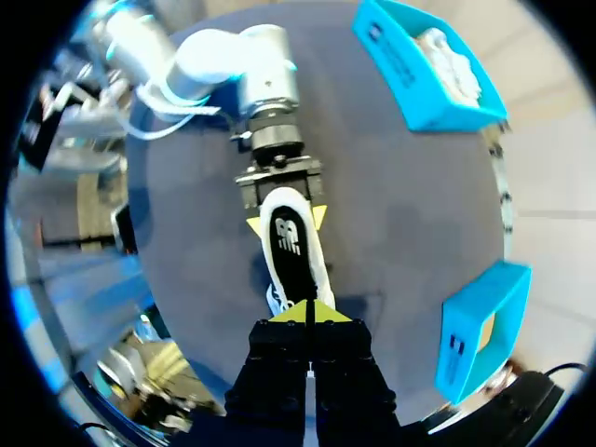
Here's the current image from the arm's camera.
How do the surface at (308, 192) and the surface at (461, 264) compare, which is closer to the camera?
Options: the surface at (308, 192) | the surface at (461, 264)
the surface at (308, 192)
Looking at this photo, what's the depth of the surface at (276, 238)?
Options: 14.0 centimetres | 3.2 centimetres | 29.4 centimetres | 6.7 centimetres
29.4 centimetres
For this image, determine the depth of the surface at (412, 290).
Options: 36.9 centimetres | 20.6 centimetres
36.9 centimetres
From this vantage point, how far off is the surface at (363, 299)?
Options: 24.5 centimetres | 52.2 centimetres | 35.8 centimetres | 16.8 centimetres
35.8 centimetres
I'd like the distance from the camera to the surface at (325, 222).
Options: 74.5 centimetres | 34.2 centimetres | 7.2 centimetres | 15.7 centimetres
34.2 centimetres
